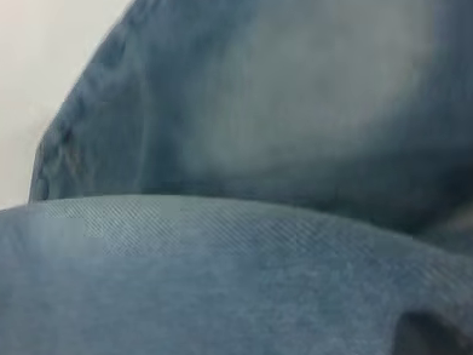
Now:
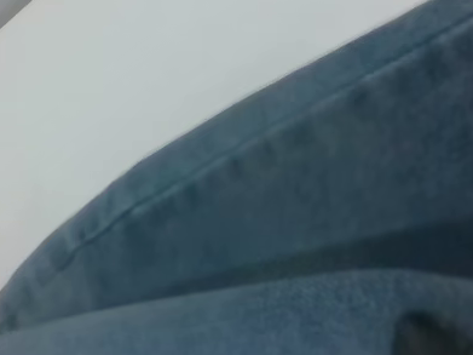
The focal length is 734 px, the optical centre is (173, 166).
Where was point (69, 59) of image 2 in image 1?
out of view
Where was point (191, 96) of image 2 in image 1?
out of view
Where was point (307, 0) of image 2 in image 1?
out of view
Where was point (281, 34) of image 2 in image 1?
out of view
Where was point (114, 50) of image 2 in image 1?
out of view
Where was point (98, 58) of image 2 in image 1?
out of view
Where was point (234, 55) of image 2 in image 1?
out of view
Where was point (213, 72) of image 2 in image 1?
out of view
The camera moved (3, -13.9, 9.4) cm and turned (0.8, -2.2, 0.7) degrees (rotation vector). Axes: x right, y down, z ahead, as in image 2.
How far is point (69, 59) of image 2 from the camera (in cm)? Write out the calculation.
Same point in image 1: out of view, so can't triangulate
Estimated depth ≈ 40.6 cm
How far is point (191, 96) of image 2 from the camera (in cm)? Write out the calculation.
Same point in image 1: out of view, so can't triangulate
Estimated depth ≈ 31.3 cm
